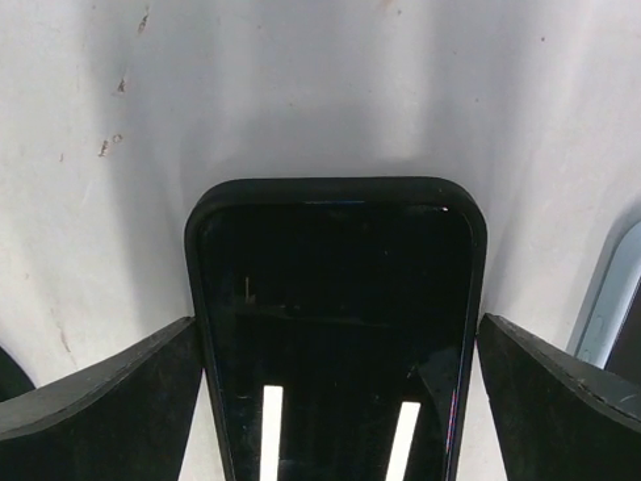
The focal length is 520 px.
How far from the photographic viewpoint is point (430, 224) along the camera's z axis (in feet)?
0.414

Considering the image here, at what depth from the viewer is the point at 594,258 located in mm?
141

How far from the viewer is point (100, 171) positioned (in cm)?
13.5

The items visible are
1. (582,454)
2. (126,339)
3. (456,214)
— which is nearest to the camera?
(582,454)

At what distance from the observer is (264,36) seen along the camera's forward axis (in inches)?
4.74

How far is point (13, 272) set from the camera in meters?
0.149

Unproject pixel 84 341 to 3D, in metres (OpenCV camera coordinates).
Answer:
(-0.072, 0.031, 0.158)

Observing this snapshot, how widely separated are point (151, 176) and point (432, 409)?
0.103 metres

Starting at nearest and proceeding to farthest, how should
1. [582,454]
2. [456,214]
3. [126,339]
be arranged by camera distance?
[582,454], [456,214], [126,339]

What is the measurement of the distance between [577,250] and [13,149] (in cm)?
15.1

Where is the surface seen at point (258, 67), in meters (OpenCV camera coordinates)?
(-0.014, -0.040, 0.123)

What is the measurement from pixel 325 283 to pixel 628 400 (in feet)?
0.244

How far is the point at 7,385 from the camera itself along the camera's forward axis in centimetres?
15.8

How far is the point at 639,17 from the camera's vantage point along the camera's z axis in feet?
0.378

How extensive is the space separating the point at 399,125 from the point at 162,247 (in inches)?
2.83

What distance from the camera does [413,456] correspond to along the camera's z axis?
160 millimetres

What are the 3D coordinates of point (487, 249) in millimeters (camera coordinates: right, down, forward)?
(47, 2, 141)

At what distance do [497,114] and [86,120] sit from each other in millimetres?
101

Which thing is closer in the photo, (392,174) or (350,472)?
(392,174)

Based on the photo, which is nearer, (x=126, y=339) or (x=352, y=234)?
(x=352, y=234)

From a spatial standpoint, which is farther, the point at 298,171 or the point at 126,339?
the point at 126,339

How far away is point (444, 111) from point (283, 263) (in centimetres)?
5.5

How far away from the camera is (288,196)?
126 millimetres
